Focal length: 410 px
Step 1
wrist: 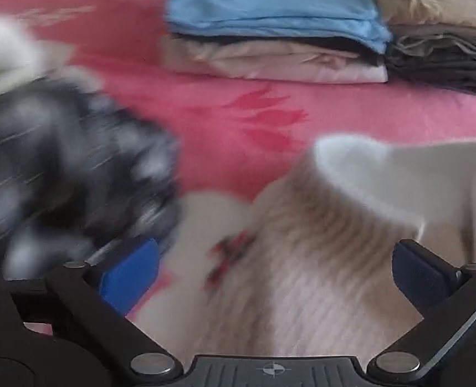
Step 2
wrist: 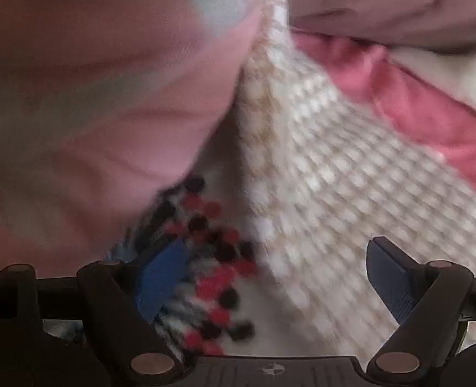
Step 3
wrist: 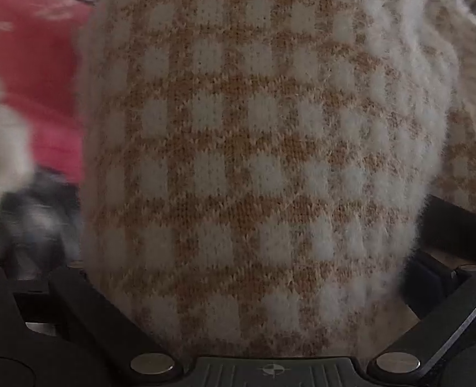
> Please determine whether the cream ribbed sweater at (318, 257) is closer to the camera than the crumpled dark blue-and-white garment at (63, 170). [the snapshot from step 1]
no
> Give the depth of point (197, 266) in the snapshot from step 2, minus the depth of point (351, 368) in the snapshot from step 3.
12.1 cm
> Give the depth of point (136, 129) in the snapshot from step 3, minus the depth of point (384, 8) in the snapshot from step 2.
-15.8 cm
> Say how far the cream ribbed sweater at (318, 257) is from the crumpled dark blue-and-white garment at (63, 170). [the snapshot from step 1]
approximately 19.8 cm
